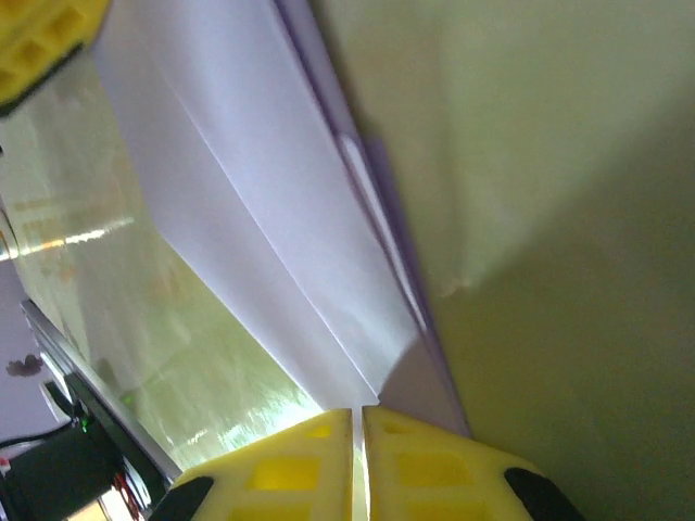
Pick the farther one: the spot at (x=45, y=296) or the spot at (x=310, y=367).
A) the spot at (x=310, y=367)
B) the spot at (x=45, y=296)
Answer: B) the spot at (x=45, y=296)
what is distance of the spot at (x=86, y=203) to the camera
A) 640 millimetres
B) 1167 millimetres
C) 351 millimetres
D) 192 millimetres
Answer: D) 192 millimetres
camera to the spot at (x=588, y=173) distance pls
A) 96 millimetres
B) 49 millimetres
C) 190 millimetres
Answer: B) 49 millimetres
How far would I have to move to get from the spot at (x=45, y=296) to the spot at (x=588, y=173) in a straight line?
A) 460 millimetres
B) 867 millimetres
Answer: A) 460 millimetres
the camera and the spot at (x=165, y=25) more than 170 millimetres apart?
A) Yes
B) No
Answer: B) No
